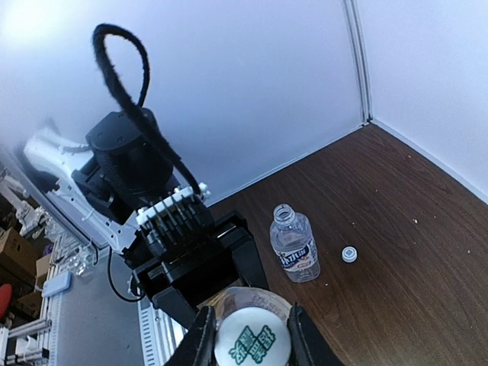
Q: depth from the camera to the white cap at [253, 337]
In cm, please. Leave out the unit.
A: 8.2
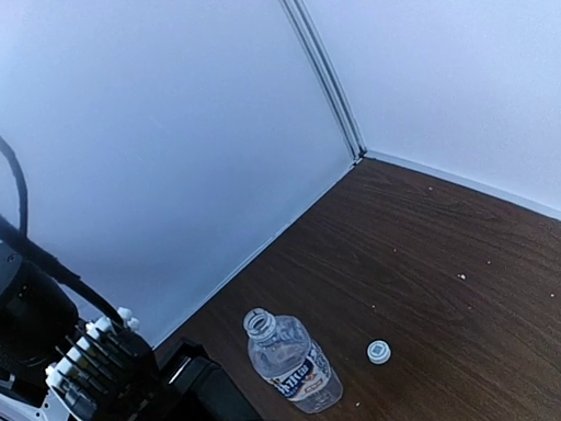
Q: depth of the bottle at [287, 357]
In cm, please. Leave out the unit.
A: 37.0
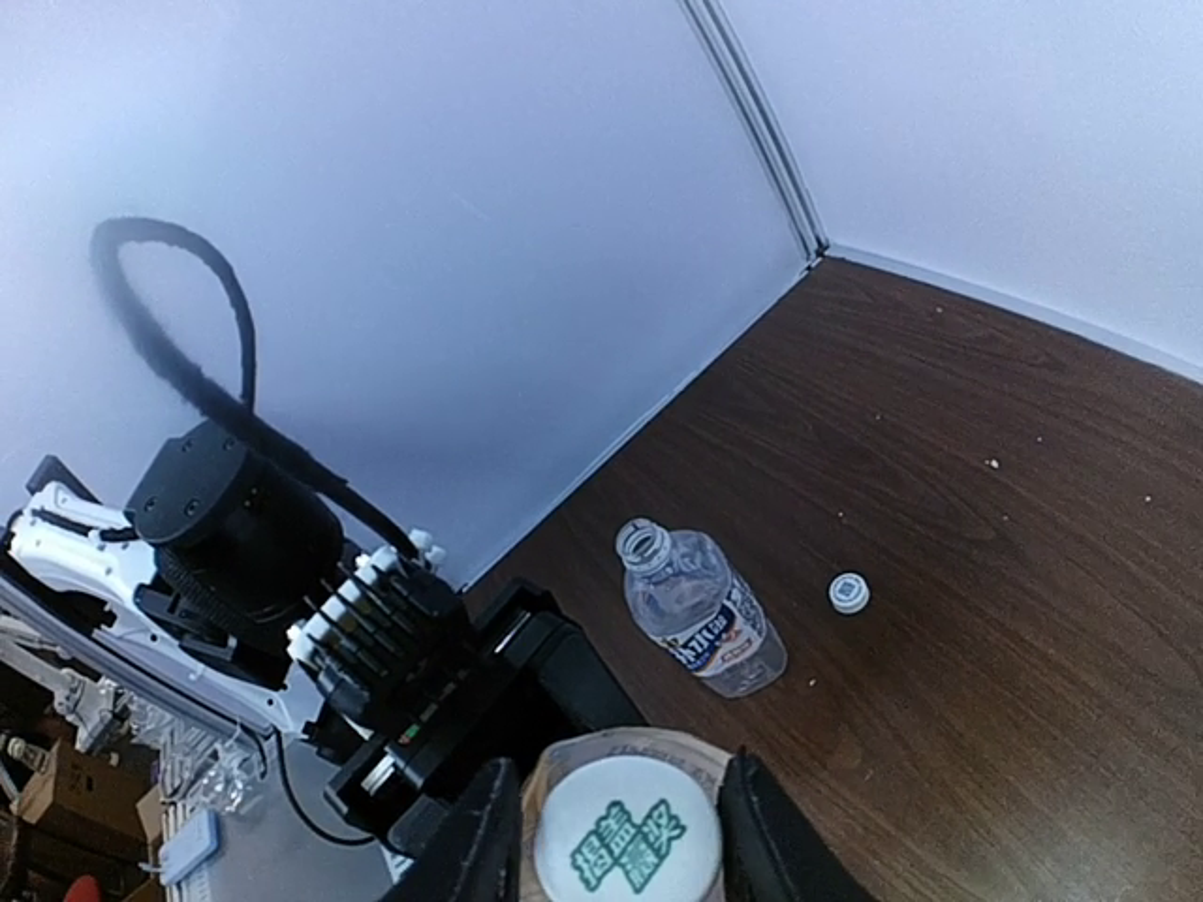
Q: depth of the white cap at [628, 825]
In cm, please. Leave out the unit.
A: 8.2
